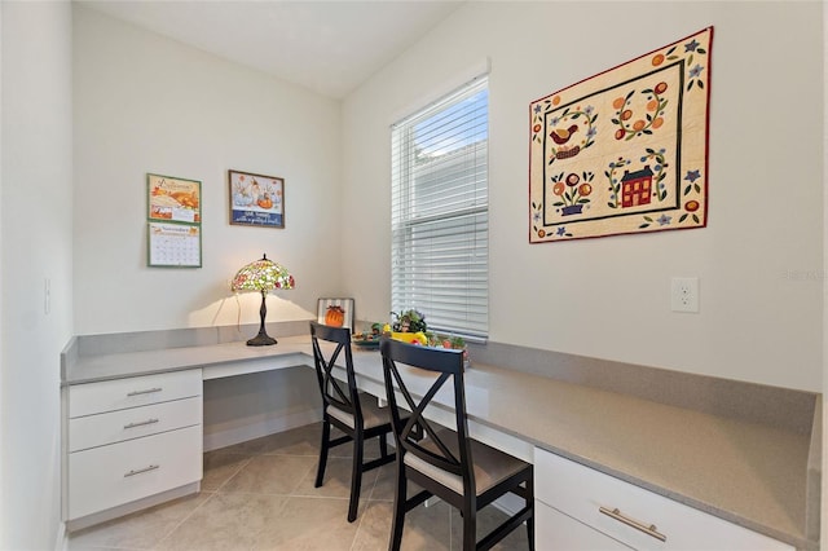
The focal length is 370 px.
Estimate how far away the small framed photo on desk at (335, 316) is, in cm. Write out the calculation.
Edges: (316, 314), (354, 314)
Real size ~ 30.9 cm
Size in pixels = 354 - 316 = 38 px
Distance from the camera = focal length * real size / size in pixels = 370 * 30.9 / 38 = 300.9 cm
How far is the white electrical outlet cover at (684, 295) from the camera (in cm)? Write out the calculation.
Edges: (684, 277), (684, 313)
Real size ~ 12.8 cm
Size in pixels = 313 - 277 = 36 px
Distance from the camera = focal length * real size / size in pixels = 370 * 12.8 / 36 = 131.6 cm
